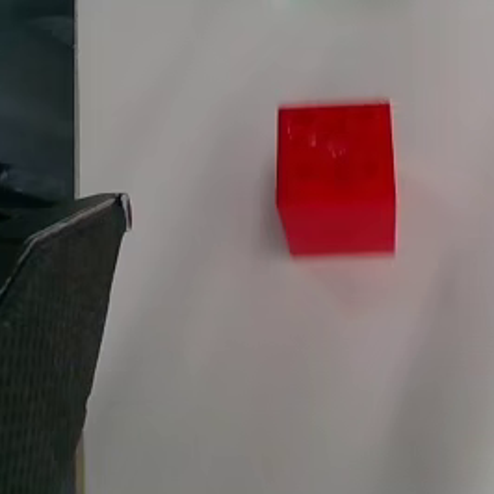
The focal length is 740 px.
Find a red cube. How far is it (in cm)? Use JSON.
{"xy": [335, 169], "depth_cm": 18.8}
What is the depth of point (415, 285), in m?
0.209
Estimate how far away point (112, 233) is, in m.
0.096
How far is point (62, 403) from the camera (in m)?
0.077
